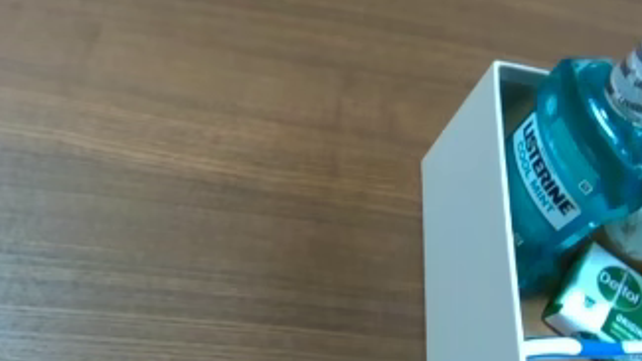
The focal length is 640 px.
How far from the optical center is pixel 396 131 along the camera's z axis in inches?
16.82

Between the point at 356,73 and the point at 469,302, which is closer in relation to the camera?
the point at 469,302

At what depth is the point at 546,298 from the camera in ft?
1.266

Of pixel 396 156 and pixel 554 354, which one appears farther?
pixel 396 156

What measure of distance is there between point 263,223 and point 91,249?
0.095 meters

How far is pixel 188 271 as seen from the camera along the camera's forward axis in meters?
0.345

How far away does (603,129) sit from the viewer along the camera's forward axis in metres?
0.283

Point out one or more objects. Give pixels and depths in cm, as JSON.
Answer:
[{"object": "blue toothbrush", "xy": [639, 354], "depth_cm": 34.3}, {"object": "teal mouthwash bottle", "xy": [581, 170], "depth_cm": 29.3}, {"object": "small green pack", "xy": [625, 310], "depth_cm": 36.2}]

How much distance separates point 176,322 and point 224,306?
0.086ft

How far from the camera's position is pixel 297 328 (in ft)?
1.126

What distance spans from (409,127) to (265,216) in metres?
0.122

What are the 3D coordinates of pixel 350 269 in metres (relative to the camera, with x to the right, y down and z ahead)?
(0.017, 0.051, 0.368)

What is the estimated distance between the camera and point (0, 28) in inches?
15.58

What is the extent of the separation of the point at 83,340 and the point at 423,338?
181mm

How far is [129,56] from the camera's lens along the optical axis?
0.408 meters

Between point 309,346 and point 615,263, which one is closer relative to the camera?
point 309,346

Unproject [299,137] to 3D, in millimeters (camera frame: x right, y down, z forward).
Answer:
(-14, -27, 406)

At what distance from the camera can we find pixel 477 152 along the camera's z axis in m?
0.330
